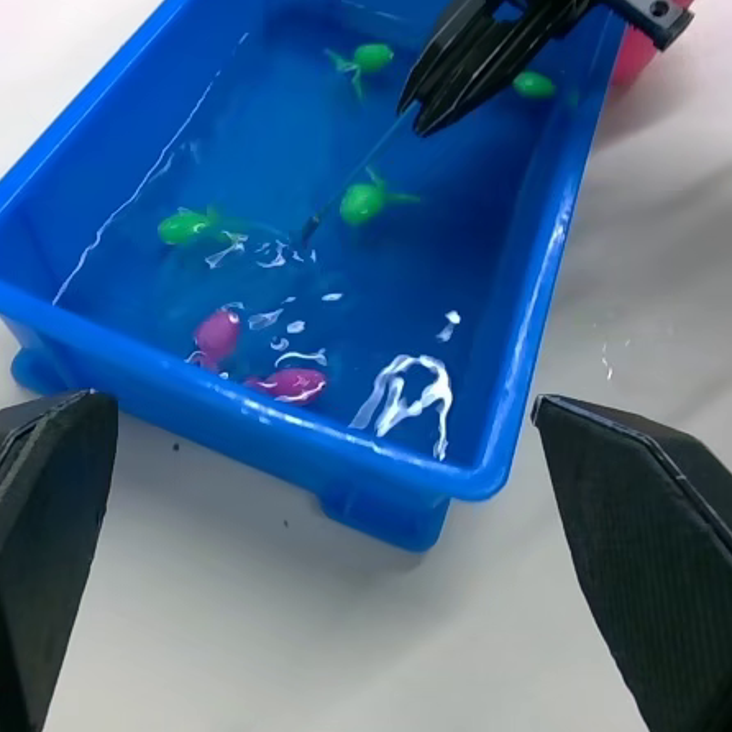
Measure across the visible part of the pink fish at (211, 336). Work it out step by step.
Real span ~ 1.7 cm
Opposite edges: (197, 329), (234, 347)
Span in pixels = sqrt((234 - 197)**2 + (347 - 329)**2) = 41 px
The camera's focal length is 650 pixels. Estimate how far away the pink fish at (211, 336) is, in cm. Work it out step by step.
Depth = focal length * real span / span in pixels = 650 * 1.7 / 41 = 27.0 cm
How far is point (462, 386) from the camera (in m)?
0.25
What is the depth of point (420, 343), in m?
0.26
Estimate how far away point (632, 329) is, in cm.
30.1
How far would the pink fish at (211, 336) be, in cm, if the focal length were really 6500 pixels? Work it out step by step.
Depth = focal length * real span / span in pixels = 6500 * 1.7 / 41 = 269.5 cm
